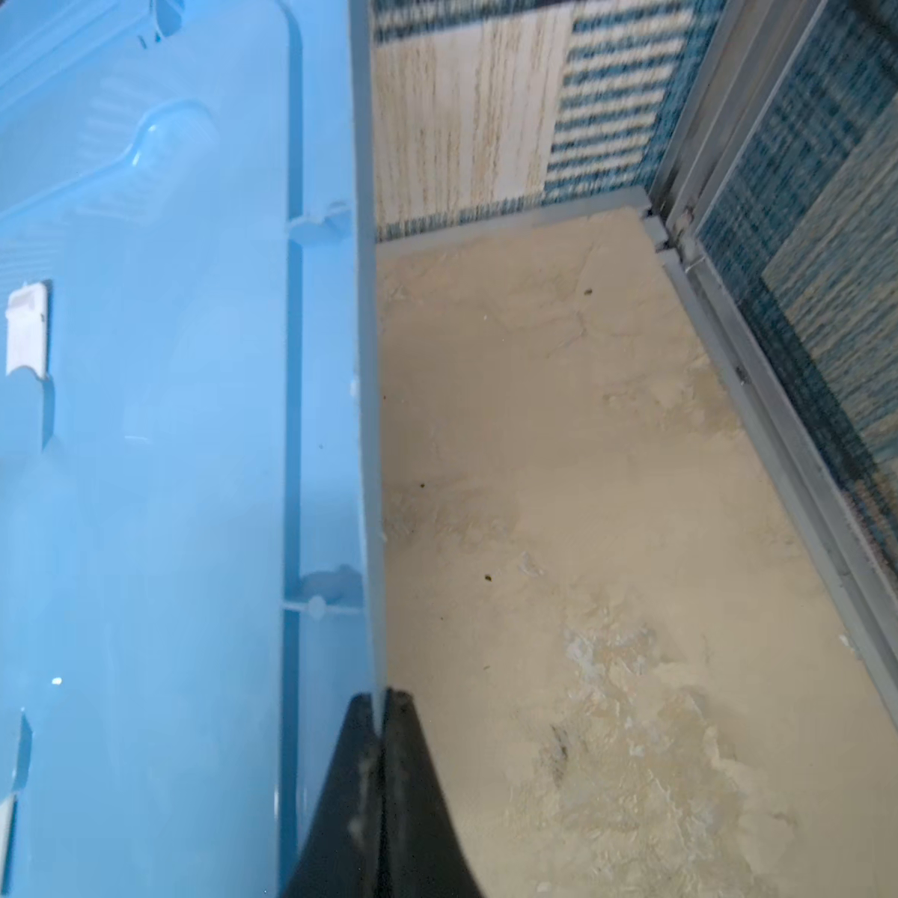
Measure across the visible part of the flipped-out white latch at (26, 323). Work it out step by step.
Physical size ≈ 2.7 cm
Opposite edges: (25, 367), (27, 285)
Size in the image = √((27 - 25)² + (367 - 285)²) = 82 px
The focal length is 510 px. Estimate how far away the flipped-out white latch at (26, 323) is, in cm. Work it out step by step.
Distance = focal length · physical size / size in the image = 510 · 2.7 / 82 = 16.8 cm
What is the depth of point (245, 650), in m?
0.110
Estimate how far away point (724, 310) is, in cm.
34.0
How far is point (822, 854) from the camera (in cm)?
20.5
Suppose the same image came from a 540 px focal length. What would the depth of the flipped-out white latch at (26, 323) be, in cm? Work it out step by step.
Distance = focal length · physical size / size in the image = 540 · 2.7 / 82 = 17.8 cm
